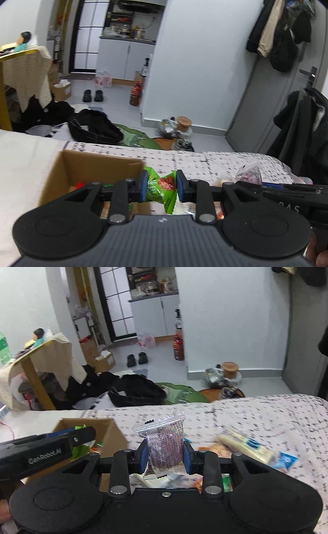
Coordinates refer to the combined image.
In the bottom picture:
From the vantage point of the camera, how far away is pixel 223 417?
367 millimetres

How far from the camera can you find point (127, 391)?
103.1cm

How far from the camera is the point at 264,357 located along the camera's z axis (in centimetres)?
119.0

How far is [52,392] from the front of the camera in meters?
1.323

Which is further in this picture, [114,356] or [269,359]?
[114,356]

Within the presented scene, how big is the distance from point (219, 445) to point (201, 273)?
46.82 inches

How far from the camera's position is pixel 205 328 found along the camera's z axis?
46.32 inches

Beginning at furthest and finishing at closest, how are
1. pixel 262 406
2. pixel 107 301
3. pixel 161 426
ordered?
pixel 107 301
pixel 262 406
pixel 161 426

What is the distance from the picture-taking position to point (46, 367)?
0.998 m

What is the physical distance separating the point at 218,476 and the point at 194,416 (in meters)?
0.329

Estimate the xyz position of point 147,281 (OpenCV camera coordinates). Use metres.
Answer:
(-0.273, -1.997, 2.174)

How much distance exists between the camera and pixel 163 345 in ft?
7.410

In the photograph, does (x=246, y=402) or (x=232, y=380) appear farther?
(x=232, y=380)

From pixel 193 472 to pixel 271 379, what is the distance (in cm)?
153.0

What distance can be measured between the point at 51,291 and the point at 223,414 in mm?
1752

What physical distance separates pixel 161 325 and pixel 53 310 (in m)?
1.592

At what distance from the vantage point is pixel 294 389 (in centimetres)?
102.5

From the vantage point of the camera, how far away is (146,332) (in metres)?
2.211

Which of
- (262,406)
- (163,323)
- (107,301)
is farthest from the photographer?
(107,301)

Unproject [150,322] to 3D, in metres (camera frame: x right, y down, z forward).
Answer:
(-0.212, -1.199, 2.270)

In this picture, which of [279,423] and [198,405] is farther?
[198,405]

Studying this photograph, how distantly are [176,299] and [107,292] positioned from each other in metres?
1.440

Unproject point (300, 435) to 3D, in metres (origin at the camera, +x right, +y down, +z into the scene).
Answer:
(0.290, 0.073, 0.245)
